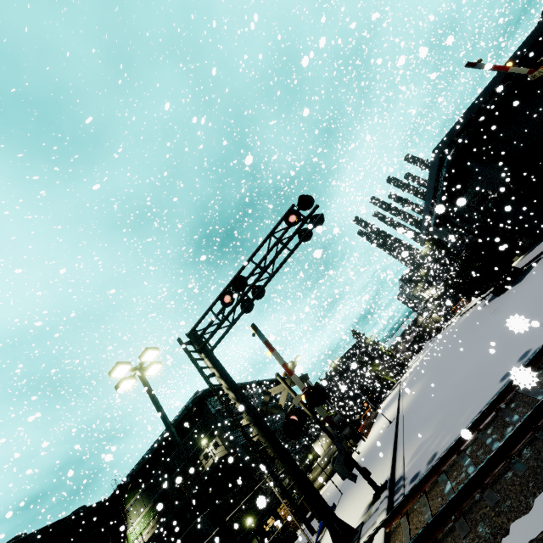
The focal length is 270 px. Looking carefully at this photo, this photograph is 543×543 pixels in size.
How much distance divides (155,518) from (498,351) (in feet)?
115

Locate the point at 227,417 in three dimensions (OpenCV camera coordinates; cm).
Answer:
(-486, 1627, 3019)

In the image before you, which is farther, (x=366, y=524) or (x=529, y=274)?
(x=529, y=274)

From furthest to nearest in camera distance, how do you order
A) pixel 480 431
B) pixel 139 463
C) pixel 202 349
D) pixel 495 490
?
pixel 139 463, pixel 202 349, pixel 480 431, pixel 495 490

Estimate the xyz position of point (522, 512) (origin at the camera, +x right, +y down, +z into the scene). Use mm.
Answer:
(3441, 3313, 3727)

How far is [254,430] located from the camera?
10172 millimetres

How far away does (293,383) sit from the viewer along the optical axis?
36.7 feet

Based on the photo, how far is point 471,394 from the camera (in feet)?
31.7

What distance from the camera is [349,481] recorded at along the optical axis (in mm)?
16188

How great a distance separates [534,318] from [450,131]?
20.1m

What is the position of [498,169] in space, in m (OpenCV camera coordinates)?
(17.91, -8.07, 21.42)

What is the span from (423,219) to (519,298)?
2190cm

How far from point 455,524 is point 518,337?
8238 mm

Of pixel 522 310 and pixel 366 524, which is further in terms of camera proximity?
pixel 522 310

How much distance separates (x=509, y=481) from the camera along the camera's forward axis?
14.0 ft

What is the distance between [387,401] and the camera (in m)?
40.5

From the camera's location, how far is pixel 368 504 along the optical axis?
9164 mm

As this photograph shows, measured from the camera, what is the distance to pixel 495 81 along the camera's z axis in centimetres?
2297

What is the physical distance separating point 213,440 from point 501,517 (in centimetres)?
2816

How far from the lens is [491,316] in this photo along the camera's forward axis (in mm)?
18766

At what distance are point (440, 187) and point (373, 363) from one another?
48606 mm

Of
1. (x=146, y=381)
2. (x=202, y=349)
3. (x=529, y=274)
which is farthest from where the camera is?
(x=529, y=274)

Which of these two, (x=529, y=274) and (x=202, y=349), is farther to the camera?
(x=529, y=274)
